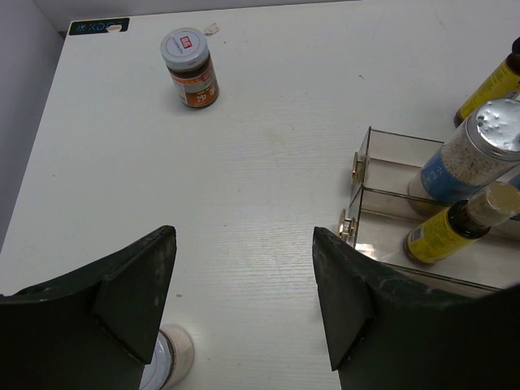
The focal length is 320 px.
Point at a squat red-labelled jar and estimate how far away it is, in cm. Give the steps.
Location: (184, 50)
Edge pixels: (171, 74), (211, 61)
Apparent size = sqrt((211 - 171)^2 + (74 - 61)^2) = 42 px
Actual size: about 5.7 cm
Depth = focal length * actual size / apparent size = 320 * 5.7 / 42 = 43.4 cm
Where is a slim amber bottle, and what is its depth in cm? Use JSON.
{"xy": [502, 81], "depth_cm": 35.8}
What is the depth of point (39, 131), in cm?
49.6
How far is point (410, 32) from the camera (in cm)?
51.2
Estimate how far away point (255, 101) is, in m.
0.484
